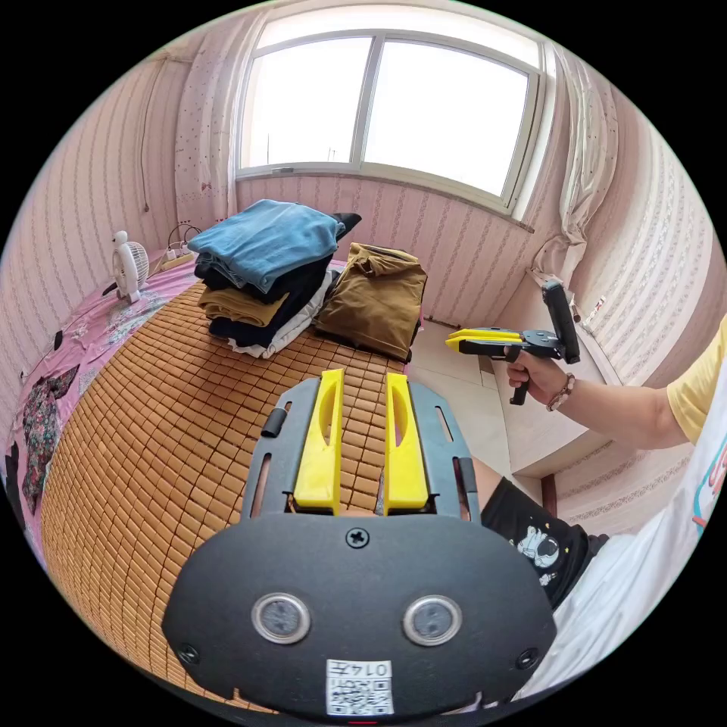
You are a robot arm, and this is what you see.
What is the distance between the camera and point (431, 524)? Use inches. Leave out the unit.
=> 1.9
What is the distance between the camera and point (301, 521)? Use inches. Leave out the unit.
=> 1.9
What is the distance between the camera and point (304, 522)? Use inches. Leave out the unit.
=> 1.9
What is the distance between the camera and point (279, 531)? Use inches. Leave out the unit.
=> 1.8
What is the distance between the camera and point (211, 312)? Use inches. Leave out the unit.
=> 15.8
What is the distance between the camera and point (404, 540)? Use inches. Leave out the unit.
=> 1.8
